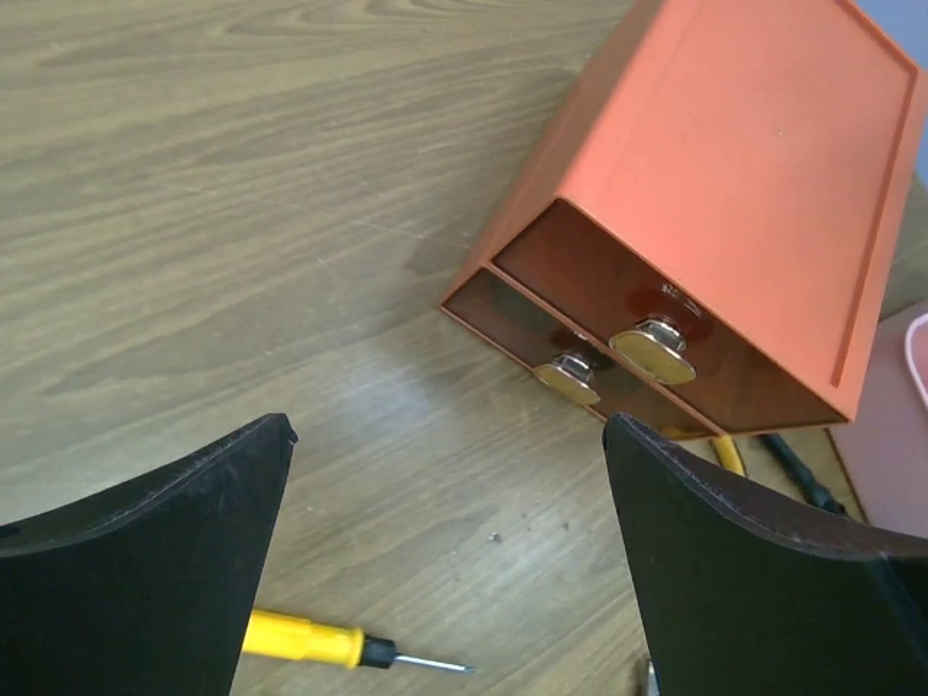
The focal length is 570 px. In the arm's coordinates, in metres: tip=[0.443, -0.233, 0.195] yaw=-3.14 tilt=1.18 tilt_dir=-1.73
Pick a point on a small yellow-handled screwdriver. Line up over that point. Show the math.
Small yellow-handled screwdriver: at (282, 637)
Spot straight below the gripper: (339, 472)
Offset right in the image ~ -0.024 m
Offset up in the image ~ -0.077 m
Image right, in the arm's axes = (cos(yaw), sin(yaw)) = (cos(-3.14), sin(-3.14)) = (-1.000, -0.002)
Image up, in the arm's axes = (-sin(yaw), cos(yaw)) = (0.002, -1.000)
Move = offset right * image right + offset up * image up = -0.024 * (-1.000, -0.002) + (-0.077) * (0.002, -1.000) = (0.024, 0.077) m
Target = tip + move = (0.443, -0.233) + (0.024, 0.077) = (0.467, -0.156) m
Distance to move = sqrt(0.024**2 + 0.077**2) = 0.081 m
Lined up to begin with (within 0.02 m)? 0.081 >= 0.02, so no
